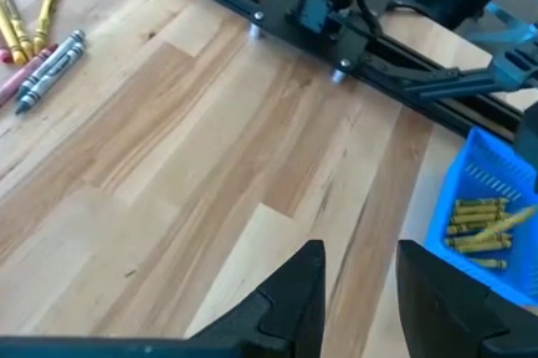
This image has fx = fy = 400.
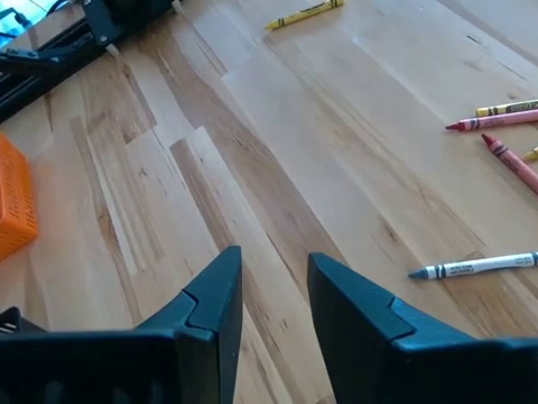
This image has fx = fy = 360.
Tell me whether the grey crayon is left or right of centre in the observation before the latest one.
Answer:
Left
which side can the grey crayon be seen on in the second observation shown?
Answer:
Right
